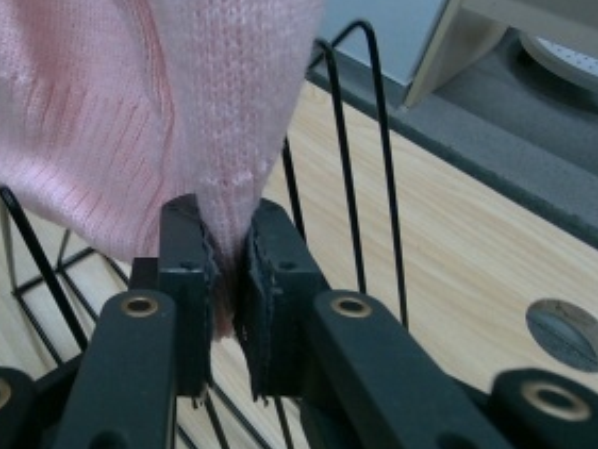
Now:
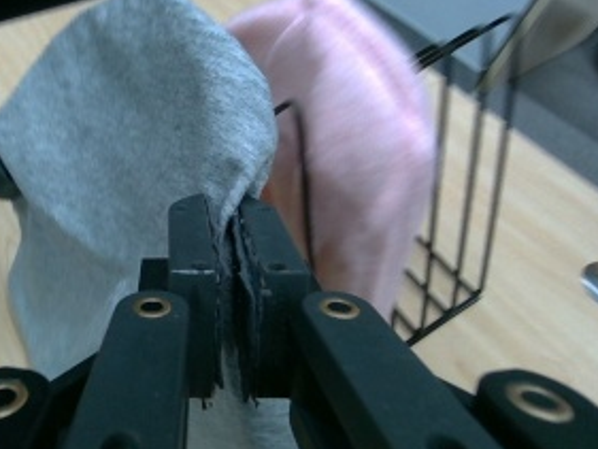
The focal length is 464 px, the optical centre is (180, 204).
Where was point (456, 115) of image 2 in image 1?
[362, 142]
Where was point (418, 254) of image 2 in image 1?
hidden
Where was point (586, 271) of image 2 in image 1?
[530, 309]
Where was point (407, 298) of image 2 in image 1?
hidden
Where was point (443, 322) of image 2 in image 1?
hidden
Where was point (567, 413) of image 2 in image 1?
on the gripper
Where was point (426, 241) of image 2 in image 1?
hidden
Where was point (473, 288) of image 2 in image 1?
hidden
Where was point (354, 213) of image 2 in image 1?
hidden
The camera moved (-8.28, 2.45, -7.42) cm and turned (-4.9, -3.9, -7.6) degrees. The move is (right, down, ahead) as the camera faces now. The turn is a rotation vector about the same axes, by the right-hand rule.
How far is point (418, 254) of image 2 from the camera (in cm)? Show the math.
Match in image 1: hidden, so can't triangulate
Depth: about 36.3 cm
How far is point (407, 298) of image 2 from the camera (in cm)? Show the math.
Match in image 1: hidden, so can't triangulate
Depth: about 34.0 cm
